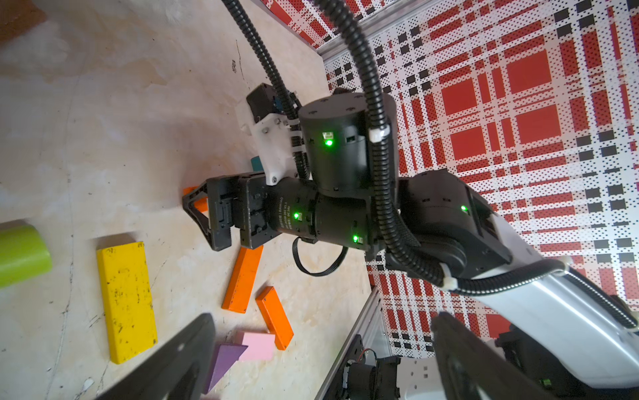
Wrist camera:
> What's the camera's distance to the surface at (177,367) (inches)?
About 2.9 in from the camera.
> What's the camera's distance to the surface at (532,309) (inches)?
About 6.9 in from the camera.
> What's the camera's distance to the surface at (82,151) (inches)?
About 7.6 in from the camera.
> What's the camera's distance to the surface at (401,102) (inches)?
About 25.2 in from the camera.
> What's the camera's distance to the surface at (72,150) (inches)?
About 7.3 in from the camera.
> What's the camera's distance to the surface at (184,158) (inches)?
About 10.5 in from the camera.
